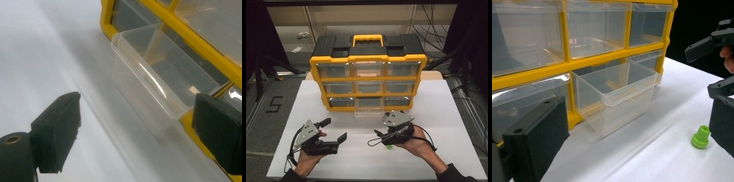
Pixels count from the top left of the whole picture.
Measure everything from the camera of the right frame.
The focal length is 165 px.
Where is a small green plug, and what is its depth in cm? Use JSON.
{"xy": [701, 137], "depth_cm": 27.2}
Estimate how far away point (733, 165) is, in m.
0.257
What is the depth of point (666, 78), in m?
0.509
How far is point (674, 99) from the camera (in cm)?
40.8
